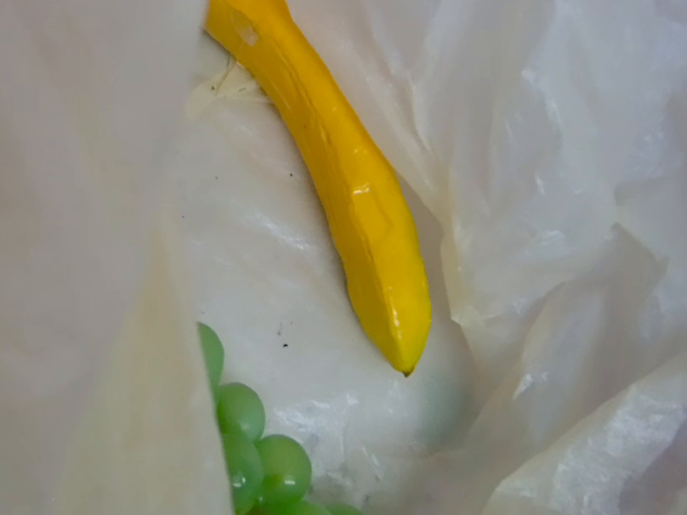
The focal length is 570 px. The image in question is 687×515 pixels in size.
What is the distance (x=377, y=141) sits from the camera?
0.206m

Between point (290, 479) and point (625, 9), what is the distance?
147 millimetres

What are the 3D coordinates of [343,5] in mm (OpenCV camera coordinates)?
(-2, -73, 181)

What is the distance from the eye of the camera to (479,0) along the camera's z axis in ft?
0.555

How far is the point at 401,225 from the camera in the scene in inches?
8.13

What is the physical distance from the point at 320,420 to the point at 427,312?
51 millimetres

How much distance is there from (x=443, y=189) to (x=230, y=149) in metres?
0.077

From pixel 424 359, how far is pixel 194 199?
0.345ft

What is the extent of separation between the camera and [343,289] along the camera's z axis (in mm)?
223

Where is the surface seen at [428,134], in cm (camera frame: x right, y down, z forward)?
(2.5, -3.7, 19.7)

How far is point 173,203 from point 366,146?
0.070 metres

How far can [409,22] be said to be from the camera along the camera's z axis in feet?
0.578

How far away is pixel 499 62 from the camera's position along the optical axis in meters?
0.178

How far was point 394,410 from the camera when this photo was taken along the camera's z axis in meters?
0.219

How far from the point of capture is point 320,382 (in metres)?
0.206

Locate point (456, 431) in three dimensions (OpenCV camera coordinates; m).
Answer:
(0.039, 0.061, 0.231)

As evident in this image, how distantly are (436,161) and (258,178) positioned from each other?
6.4cm

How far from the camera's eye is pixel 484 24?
17.4 centimetres
